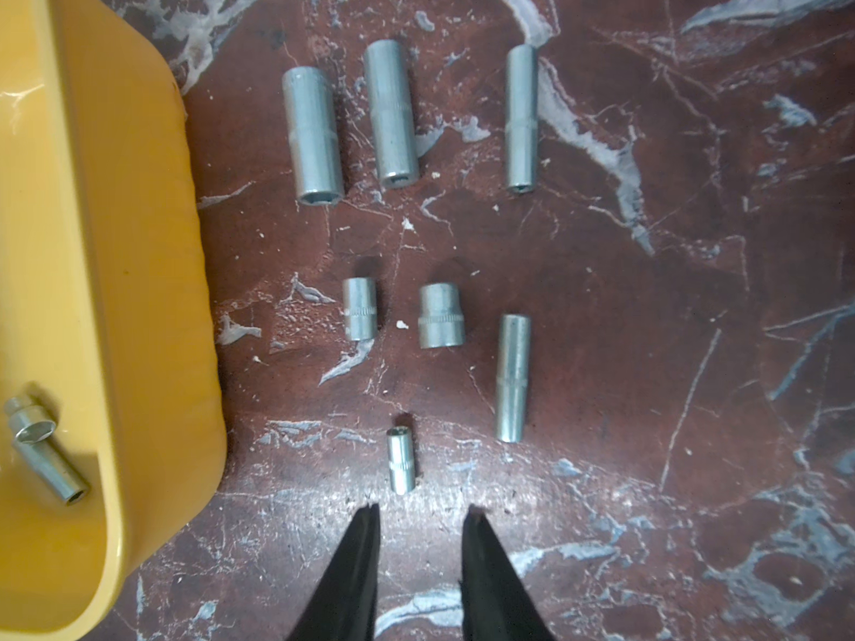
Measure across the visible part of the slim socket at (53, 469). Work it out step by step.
Physical size ~ 3.9 cm
Edge pixels: (32, 443), (78, 500)
Size in pixels = sqrt((78 - 32)**2 + (500 - 443)**2) = 73 px
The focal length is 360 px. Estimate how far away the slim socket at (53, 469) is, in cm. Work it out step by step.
Distance = focal length * physical size / size in pixels = 360 * 3.9 / 73 = 19.2 cm
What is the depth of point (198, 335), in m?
0.166
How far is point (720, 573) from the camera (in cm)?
13.8
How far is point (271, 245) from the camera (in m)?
0.172
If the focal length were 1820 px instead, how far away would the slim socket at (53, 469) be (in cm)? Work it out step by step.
Distance = focal length * physical size / size in pixels = 1820 * 3.9 / 73 = 97.2 cm
